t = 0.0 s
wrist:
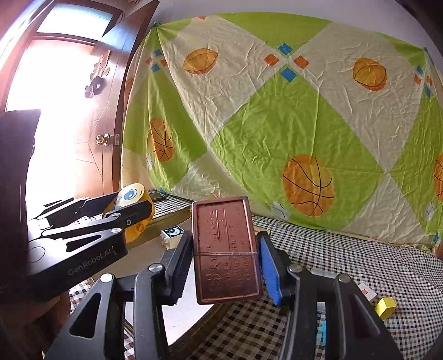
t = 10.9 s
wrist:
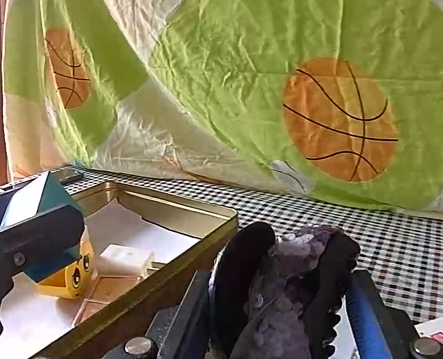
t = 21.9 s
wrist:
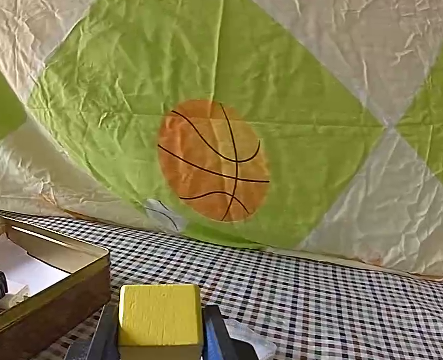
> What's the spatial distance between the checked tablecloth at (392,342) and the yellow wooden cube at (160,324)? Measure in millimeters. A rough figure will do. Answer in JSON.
{"estimate_mm": 292}
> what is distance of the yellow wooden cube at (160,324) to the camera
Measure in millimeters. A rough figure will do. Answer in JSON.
{"estimate_mm": 98}
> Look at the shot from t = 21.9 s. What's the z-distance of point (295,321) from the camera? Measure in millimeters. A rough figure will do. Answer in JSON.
{"estimate_mm": 302}
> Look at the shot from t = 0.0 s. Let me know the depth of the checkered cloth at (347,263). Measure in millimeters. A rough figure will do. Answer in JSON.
{"estimate_mm": 261}
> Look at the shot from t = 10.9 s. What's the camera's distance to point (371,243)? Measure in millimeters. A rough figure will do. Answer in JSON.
{"estimate_mm": 367}
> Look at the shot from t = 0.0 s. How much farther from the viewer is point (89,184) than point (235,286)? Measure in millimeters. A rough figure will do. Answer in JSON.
{"estimate_mm": 737}
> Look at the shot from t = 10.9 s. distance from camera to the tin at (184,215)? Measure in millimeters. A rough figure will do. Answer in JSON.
{"estimate_mm": 385}
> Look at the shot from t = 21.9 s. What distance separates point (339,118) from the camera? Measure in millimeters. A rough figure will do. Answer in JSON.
{"estimate_mm": 403}
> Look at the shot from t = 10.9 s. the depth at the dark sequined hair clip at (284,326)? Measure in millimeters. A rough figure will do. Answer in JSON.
{"estimate_mm": 96}
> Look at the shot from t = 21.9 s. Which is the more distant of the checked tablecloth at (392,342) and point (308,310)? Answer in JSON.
{"estimate": "point (308,310)"}
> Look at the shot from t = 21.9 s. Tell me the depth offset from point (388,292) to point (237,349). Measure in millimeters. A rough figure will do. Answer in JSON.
{"estimate_mm": -291}
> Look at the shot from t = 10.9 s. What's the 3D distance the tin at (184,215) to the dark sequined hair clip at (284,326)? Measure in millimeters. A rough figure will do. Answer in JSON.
{"estimate_mm": 295}
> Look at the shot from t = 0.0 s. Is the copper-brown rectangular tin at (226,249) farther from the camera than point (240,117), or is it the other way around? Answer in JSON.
{"estimate": "point (240,117)"}
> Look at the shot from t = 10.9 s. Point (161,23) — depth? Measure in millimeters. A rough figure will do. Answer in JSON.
{"estimate_mm": 494}
